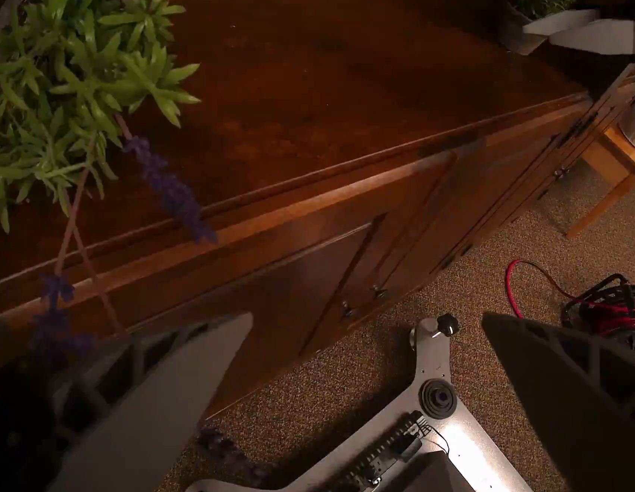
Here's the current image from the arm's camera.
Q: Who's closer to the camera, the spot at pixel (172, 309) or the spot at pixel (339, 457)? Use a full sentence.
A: For the spot at pixel (172, 309) versus the spot at pixel (339, 457), closer to the camera is the spot at pixel (172, 309).
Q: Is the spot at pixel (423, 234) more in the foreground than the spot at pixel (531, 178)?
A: Yes
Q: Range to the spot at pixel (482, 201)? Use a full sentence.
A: Seen from the camera, the spot at pixel (482, 201) lies at a depth of 0.598 metres.
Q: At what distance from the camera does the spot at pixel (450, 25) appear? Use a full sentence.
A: The spot at pixel (450, 25) lies at roughly 0.484 metres from the camera.
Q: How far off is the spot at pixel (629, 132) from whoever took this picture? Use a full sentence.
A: The z-distance from the camera to the spot at pixel (629, 132) is 1.118 metres.
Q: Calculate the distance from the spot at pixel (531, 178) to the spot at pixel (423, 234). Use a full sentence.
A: As the crow flies, the spot at pixel (531, 178) to the spot at pixel (423, 234) is 0.387 metres.
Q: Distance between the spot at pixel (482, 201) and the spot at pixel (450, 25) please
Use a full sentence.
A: The Euclidean distance from the spot at pixel (482, 201) to the spot at pixel (450, 25) measures 0.294 metres.
